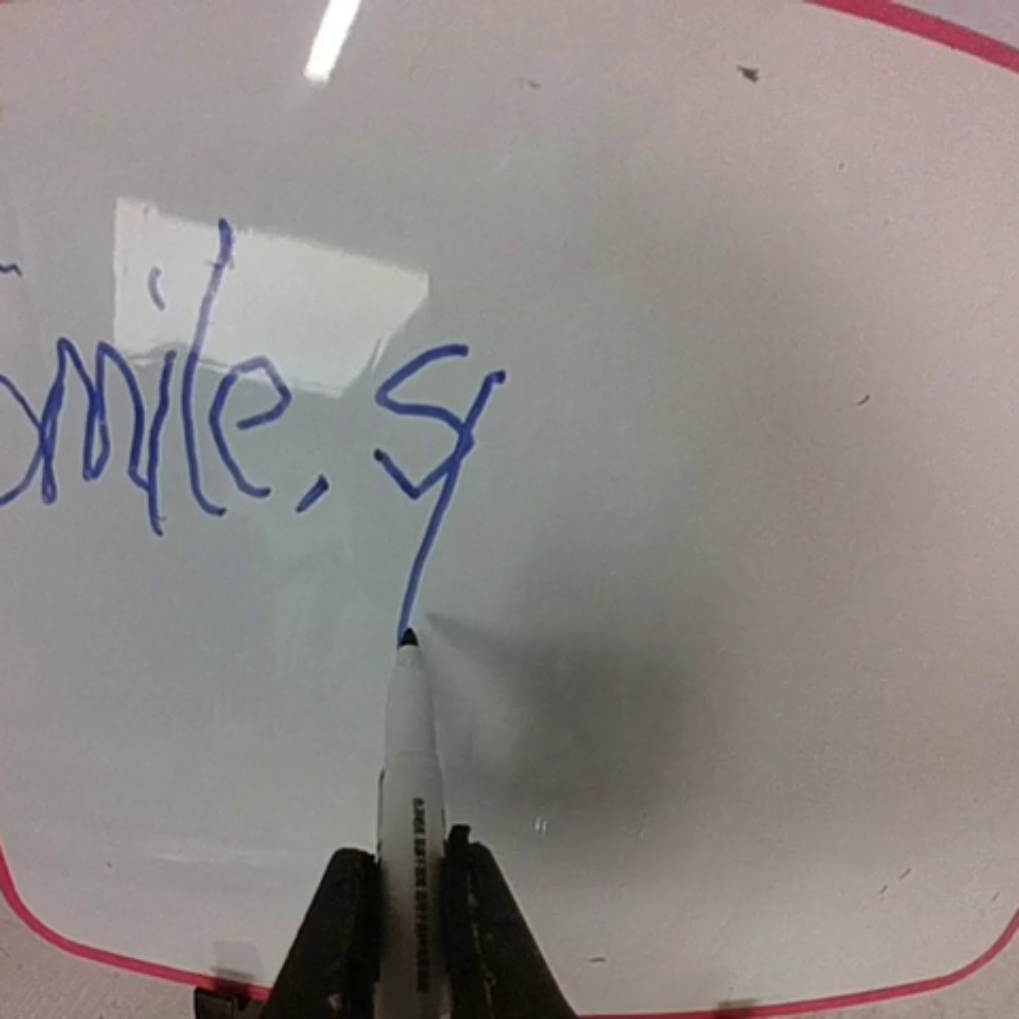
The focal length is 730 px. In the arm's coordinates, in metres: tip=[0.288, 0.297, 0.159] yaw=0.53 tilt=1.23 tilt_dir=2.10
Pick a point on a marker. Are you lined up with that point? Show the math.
Marker: pixel (410, 992)
Going straight down, the gripper lands at: (422, 878)
Error right in the picture: about -0.002 m
Error up in the picture: about -0.019 m
Picture right, in the arm's axes = (cos(yaw), sin(yaw)) = (cos(0.53), sin(0.53)) = (0.863, 0.506)
Picture up, in the arm's axes = (-sin(yaw), cos(yaw)) = (-0.506, 0.863)
Move = error right * picture right + error up * picture up = -0.002 * (0.863, 0.506) + (-0.019) * (-0.506, 0.863) = (0.008, -0.017) m
New position = tip + move = (0.288, 0.297) + (0.008, -0.017) = (0.296, 0.280) m
Distance to move = sqrt(0.008^2 + (-0.017)^2) = 0.019 m
Lined up (within 0.02 m)? 0.019 < 0.02, so yes
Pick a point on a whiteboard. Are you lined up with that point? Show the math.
Whiteboard: pixel (631, 349)
Going straight down, the gripper lands at: (422, 878)
Error right in the picture: about 0.039 m
Error up in the picture: about 0.083 m
Picture right, in the arm's axes = (cos(yaw), sin(yaw)) = (cos(0.53), sin(0.53)) = (0.863, 0.506)
Picture up, in the arm's axes = (-sin(yaw), cos(yaw)) = (-0.506, 0.863)
Move = error right * picture right + error up * picture up = 0.039 * (0.863, 0.506) + 0.083 * (-0.506, 0.863) = (-0.008, 0.091) m
New position = tip + move = (0.288, 0.297) + (-0.008, 0.091) = (0.280, 0.388) m
Distance to move = sqrt((-0.008)^2 + 0.091^2) = 0.091 m
Lined up (within 0.02 m)? 0.091 >= 0.02, so no
